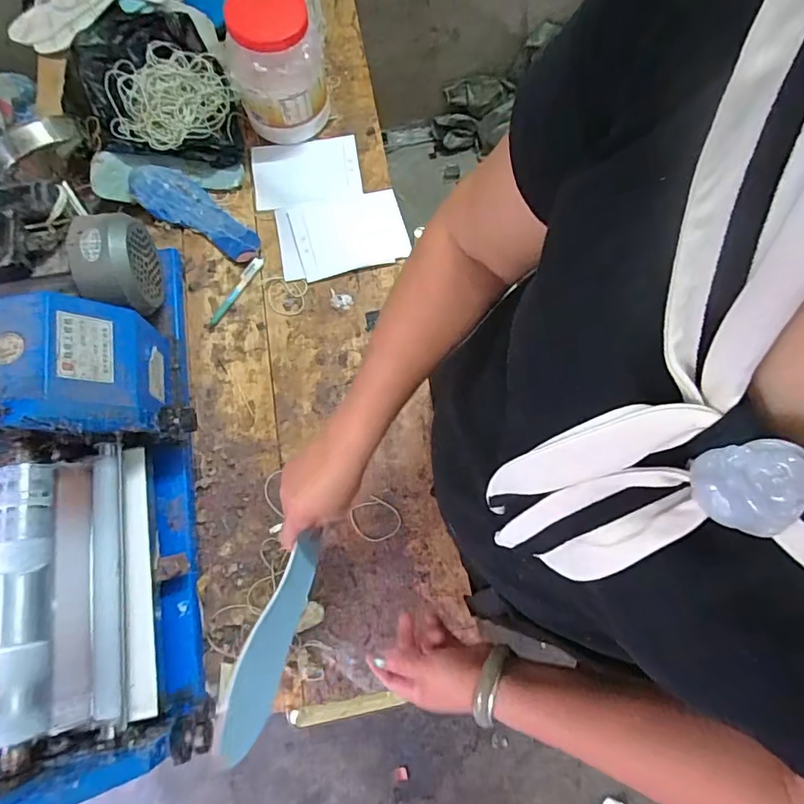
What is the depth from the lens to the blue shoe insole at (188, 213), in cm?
82.2
